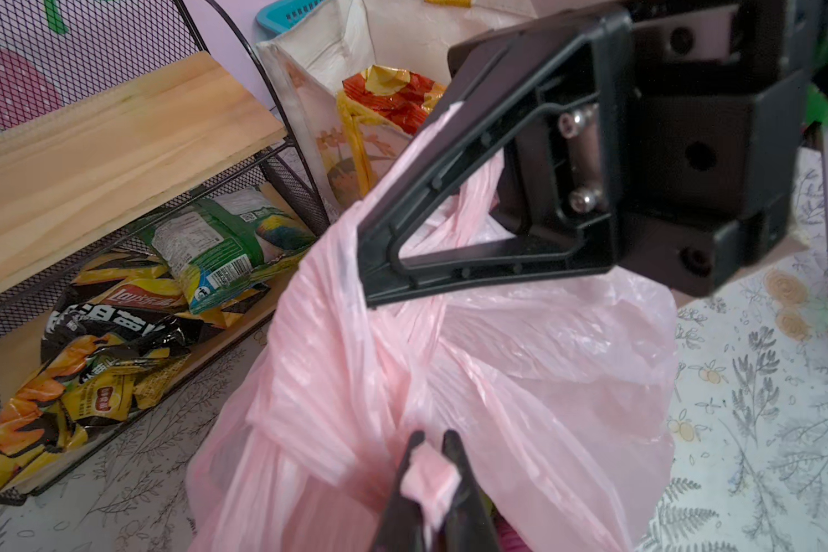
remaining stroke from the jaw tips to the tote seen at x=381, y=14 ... 30.5 cm
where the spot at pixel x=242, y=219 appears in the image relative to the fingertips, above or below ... Above
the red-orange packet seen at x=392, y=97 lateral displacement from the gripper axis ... 3.3 cm to the left
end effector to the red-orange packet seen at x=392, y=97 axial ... 26.5 cm
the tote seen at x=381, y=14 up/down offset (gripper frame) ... 10.4 cm up
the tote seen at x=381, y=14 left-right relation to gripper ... Left
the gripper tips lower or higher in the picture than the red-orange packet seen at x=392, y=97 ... Lower
